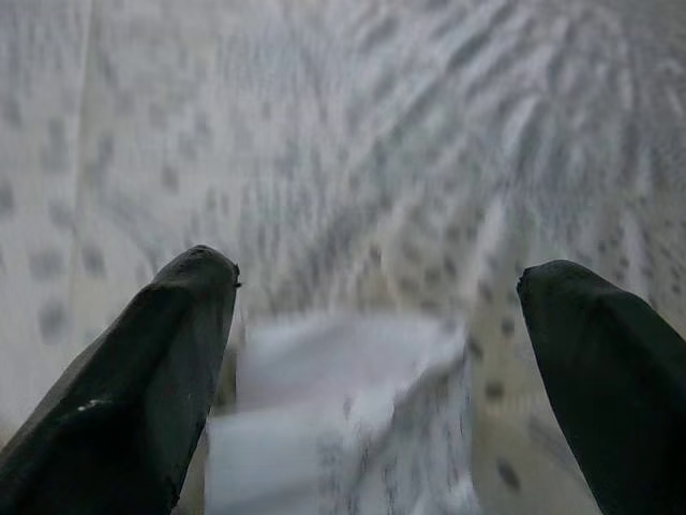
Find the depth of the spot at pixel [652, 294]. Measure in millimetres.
215 millimeters.
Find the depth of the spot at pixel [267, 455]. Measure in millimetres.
91 millimeters.
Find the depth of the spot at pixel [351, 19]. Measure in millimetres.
282 millimeters.
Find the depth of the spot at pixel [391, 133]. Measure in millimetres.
218 millimeters.
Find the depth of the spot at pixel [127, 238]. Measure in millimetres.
133 millimeters.
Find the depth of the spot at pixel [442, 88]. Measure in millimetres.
268 millimeters.
